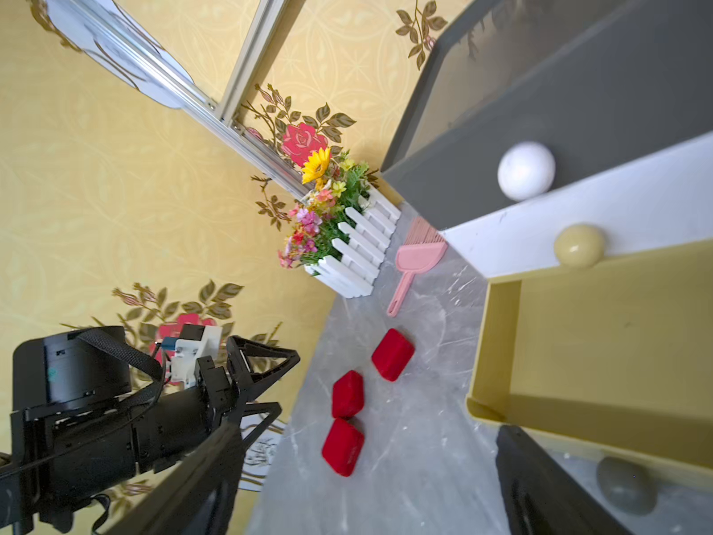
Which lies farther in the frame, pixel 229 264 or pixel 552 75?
pixel 229 264

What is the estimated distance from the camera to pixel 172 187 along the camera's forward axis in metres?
0.637

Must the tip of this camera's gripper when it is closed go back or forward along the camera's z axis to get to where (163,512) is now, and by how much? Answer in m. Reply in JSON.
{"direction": "back", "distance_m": 0.031}

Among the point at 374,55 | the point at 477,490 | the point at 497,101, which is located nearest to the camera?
the point at 497,101

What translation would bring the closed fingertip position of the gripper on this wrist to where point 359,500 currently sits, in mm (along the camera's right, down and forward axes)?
(1, 209, 263)

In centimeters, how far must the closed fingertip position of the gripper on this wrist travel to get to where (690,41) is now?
17.9

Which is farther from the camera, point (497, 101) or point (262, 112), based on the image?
point (262, 112)

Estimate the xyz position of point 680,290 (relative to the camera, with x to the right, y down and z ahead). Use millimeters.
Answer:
(249, 16, 225)

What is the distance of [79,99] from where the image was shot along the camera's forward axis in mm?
571

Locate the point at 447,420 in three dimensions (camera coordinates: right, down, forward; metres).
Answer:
(0.098, 0.153, 0.321)

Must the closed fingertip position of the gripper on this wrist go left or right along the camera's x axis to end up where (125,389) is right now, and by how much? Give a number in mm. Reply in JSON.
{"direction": "left", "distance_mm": 207}

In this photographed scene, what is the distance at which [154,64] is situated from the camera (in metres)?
0.620

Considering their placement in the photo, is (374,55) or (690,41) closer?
(690,41)

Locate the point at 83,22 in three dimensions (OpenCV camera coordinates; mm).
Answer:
(-510, -426, 573)

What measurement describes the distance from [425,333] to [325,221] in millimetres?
266

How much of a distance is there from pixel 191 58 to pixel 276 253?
1.343 feet

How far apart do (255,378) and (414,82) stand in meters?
0.493

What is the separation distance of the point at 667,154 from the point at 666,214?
4.0cm

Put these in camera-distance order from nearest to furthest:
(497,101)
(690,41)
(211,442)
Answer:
1. (211,442)
2. (690,41)
3. (497,101)

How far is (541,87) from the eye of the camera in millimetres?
141

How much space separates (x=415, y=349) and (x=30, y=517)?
0.372 m

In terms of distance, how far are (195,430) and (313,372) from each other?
1.059 ft

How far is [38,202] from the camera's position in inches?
20.00

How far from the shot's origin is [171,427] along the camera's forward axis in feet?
0.907

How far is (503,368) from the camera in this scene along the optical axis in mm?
285

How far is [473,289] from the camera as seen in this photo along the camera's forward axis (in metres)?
0.388

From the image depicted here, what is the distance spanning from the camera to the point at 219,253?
66.7 cm
